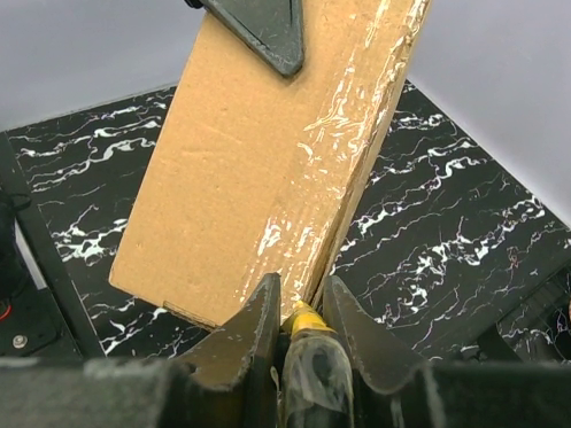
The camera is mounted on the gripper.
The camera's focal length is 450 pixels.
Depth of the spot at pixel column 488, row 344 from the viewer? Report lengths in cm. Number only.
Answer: 53.8
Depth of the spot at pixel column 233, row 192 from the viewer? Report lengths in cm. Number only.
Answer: 20.7
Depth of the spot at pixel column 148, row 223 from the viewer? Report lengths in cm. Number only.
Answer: 21.5
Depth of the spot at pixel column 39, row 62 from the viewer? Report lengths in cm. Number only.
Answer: 70.7
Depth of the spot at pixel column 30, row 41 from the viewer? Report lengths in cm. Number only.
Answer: 67.8
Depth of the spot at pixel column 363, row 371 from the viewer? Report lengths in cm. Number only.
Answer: 7.1
